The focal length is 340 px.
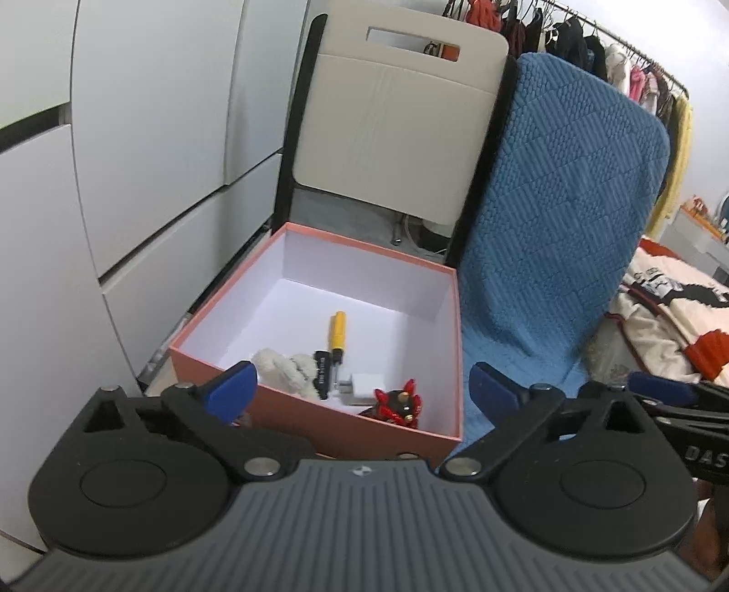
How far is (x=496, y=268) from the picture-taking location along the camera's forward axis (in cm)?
58.0

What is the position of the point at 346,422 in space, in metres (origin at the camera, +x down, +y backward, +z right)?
(0.125, -0.309, -0.021)

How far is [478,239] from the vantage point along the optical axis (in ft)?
1.821

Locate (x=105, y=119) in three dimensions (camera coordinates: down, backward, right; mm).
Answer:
(-196, -272, -302)

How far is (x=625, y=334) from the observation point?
1.759 feet

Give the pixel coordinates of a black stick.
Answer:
(321,373)

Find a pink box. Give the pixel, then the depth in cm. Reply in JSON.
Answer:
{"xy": [318, 428], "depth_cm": 32.2}

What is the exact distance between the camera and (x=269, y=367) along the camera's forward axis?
406 mm

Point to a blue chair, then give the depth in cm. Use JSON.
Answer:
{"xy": [560, 218], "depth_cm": 52.8}

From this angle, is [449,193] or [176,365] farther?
[449,193]

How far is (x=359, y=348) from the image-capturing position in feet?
1.777

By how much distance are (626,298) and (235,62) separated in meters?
0.878

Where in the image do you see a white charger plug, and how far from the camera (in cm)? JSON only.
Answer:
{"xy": [359, 385], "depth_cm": 44.4}

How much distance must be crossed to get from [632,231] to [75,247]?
2.862ft

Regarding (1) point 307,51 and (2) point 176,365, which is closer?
(2) point 176,365

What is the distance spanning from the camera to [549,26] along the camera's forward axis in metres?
1.084

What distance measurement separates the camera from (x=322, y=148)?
21.26 inches

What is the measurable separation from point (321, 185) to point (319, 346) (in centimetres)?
27.0

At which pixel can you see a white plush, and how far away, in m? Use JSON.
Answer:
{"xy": [288, 369], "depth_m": 0.385}

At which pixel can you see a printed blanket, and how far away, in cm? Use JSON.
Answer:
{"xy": [660, 310], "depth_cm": 49.0}

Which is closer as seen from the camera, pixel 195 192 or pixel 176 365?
pixel 176 365

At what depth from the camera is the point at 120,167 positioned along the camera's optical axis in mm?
332
